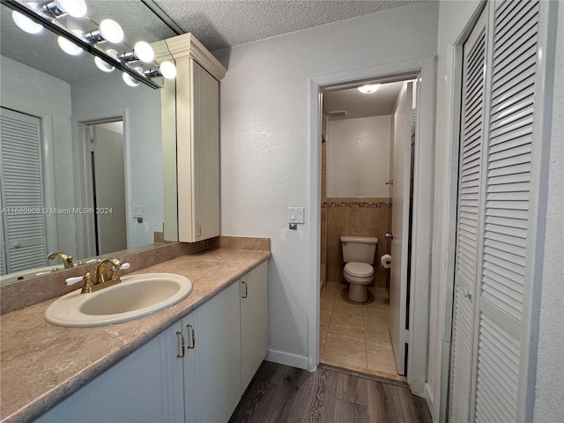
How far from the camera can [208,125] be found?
5.17ft

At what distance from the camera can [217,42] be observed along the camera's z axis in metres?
1.63

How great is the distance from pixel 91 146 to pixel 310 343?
1762mm

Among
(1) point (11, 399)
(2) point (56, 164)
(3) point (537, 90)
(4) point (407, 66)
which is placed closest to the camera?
(1) point (11, 399)

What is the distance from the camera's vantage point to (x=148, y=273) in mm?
1176

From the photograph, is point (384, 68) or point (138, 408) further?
point (384, 68)

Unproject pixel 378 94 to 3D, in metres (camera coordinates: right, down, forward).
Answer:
(1.02, -1.24, 2.37)

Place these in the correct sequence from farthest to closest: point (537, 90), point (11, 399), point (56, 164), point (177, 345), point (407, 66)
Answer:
point (407, 66), point (56, 164), point (177, 345), point (537, 90), point (11, 399)

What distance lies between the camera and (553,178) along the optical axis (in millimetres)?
500

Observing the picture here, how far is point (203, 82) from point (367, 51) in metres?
1.09

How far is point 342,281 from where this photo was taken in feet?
10.5

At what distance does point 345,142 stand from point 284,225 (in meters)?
2.09

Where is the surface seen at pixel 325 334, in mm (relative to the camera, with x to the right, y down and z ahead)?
(390, 1100, 2000)

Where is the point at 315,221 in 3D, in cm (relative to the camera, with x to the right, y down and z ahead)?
(23, 7, 155)

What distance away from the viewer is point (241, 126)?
166cm

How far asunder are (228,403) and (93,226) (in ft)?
3.58

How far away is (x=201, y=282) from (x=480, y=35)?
5.07 ft

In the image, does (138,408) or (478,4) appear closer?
(138,408)

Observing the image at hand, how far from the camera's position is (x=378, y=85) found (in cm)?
217

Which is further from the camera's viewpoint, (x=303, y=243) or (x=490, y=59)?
(x=303, y=243)

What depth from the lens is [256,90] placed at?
1.63m

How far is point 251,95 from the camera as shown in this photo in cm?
164

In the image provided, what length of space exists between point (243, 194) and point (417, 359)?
1.57m
